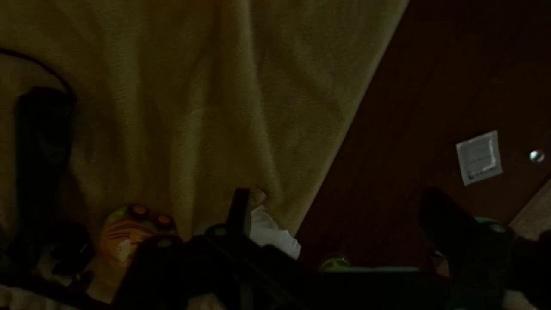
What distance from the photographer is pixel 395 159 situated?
0.514 metres

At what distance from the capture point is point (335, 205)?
1.800 ft

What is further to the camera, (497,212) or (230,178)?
(497,212)

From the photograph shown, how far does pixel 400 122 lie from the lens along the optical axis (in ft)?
1.598

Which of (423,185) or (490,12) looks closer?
(490,12)

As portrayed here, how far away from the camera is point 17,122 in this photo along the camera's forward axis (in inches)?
16.79

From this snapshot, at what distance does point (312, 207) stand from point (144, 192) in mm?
278

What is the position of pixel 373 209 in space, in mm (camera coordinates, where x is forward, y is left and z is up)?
(554, -167, -91)

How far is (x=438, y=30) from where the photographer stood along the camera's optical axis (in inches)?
17.08

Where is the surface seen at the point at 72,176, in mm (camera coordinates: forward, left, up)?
(489, 319, -30)

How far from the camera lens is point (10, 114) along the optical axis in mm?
444

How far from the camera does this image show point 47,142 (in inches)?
17.18

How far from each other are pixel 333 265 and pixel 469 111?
1.092ft

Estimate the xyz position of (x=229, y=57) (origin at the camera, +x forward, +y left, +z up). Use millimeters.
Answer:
(425, 65, 134)

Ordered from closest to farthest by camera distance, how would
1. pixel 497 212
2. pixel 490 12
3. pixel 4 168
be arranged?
pixel 490 12 → pixel 4 168 → pixel 497 212

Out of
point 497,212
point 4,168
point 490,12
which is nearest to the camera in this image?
point 490,12

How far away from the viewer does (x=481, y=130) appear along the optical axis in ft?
1.630

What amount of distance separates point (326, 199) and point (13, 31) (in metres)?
0.503

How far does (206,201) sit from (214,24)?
269 millimetres

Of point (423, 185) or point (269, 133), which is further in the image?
point (423, 185)

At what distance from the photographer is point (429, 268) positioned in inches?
24.06

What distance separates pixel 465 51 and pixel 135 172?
51.6 cm

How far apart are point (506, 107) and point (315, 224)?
35.3 centimetres
